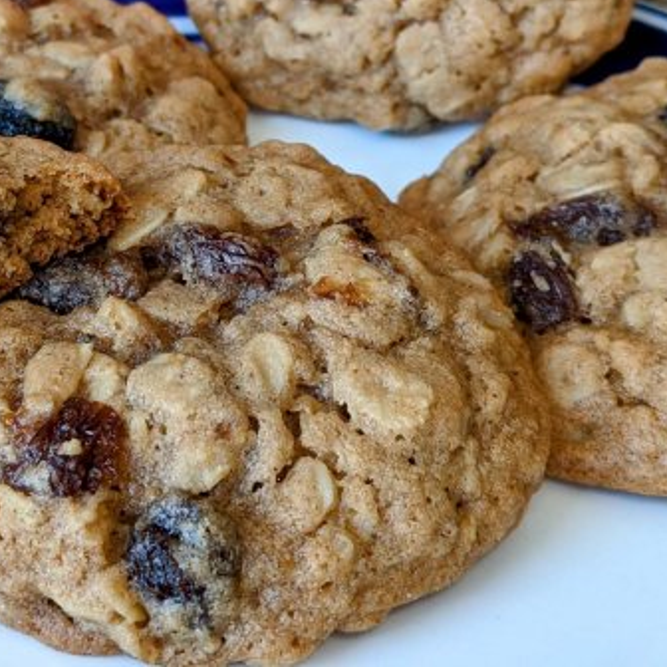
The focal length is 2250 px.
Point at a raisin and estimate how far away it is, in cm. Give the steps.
Pixel: (590, 221)
Endpoints: (513, 225), (656, 217)
Size in the image = √((656 − 513)² + (225 − 217)²) = 143 px
True size ≈ 1.7 cm
Distance = focal length × true size ÷ size in the image = 2250 × 1.7 ÷ 143 = 26.7 cm
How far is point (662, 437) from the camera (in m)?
0.251
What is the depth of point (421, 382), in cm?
24.2
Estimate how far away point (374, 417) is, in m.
0.239
